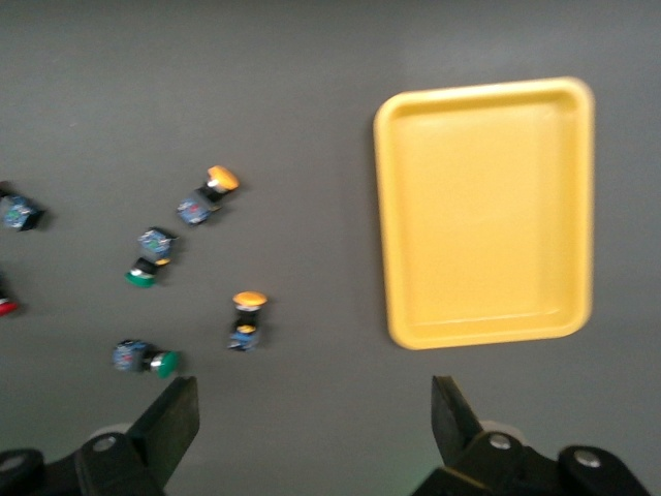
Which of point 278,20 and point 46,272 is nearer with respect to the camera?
point 278,20

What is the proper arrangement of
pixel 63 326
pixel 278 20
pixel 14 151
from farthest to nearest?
1. pixel 63 326
2. pixel 14 151
3. pixel 278 20

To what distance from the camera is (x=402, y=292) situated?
1.781ft

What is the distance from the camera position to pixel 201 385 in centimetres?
59.5

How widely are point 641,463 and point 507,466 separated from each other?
0.709 meters

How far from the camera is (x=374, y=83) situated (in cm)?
51.1

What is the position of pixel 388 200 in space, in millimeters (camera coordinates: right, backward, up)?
(70, -509, 62)

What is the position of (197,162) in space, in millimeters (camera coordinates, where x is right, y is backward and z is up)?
(-183, -537, 117)

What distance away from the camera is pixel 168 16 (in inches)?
19.88

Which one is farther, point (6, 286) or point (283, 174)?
point (6, 286)

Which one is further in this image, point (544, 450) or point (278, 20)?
point (544, 450)

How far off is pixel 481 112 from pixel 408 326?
0.299 metres

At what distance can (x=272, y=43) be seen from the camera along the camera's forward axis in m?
0.507

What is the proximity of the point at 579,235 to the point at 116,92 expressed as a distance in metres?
0.635

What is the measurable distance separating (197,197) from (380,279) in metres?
0.268

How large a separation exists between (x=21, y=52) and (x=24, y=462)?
0.619 metres

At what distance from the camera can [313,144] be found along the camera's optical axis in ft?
1.732

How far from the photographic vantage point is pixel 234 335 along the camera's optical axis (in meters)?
0.542

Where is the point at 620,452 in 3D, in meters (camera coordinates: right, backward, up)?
(0.430, -0.594, -0.304)

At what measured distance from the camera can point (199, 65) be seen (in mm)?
515

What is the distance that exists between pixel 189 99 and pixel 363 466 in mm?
587

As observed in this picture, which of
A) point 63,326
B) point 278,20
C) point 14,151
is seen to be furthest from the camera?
point 63,326

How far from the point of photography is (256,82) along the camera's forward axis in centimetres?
51.6
